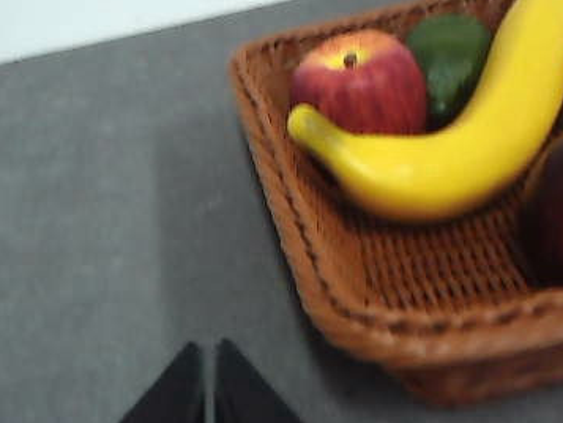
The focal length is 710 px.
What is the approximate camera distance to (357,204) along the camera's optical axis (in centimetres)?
32.7

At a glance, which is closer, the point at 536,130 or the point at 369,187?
the point at 369,187

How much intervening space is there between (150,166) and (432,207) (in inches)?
8.20

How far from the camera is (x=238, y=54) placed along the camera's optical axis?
43.7cm

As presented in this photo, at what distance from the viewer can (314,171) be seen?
1.152 feet

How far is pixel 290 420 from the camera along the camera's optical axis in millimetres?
95

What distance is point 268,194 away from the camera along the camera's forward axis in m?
0.297

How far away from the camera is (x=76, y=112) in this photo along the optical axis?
558 mm

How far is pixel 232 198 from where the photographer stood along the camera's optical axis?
0.413 metres

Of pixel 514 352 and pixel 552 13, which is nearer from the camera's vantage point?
pixel 514 352

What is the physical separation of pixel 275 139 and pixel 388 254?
2.90 inches

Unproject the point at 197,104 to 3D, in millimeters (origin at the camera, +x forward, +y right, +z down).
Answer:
(532, -63, -80)

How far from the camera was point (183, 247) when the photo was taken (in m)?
0.379

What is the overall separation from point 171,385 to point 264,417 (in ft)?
0.054

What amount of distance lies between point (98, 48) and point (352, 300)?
1.749 feet

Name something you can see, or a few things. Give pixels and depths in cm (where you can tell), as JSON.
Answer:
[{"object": "yellow banana", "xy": [467, 127], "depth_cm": 33.7}, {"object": "red apple", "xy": [360, 84], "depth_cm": 34.4}, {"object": "basket", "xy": [451, 302]}, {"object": "green fruit", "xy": [451, 54], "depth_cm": 39.0}]

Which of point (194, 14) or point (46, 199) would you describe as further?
point (194, 14)

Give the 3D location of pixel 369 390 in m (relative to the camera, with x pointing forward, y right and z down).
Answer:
(0.281, 0.033, 0.068)
